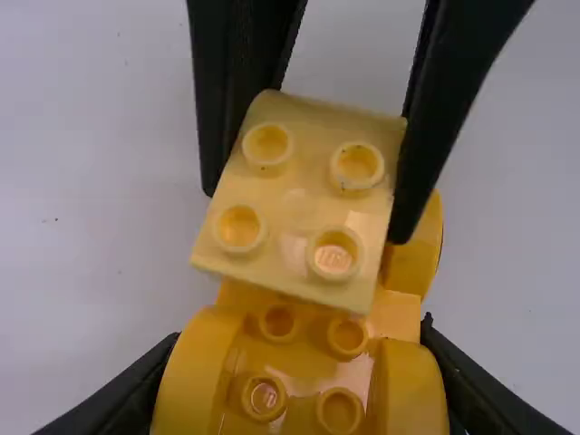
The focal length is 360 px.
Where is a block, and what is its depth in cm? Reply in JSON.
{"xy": [294, 226], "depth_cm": 6.6}
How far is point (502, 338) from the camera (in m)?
0.107
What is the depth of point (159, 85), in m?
0.161
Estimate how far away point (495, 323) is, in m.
0.109
